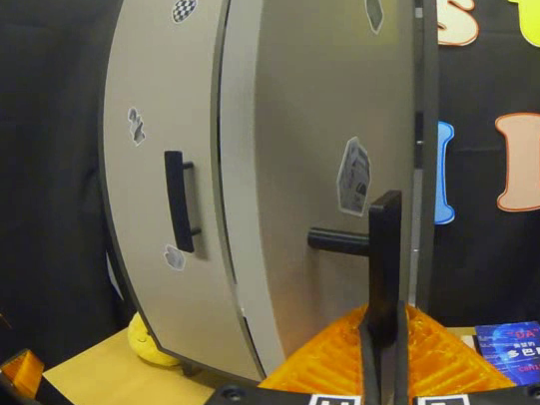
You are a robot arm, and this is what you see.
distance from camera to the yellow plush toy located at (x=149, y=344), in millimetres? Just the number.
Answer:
578
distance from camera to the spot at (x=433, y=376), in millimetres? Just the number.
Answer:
76
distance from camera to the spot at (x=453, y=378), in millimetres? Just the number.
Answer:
72
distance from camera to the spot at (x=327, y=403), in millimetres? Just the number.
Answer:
70
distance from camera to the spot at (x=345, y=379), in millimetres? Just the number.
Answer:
85
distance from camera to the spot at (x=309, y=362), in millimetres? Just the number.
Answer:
98
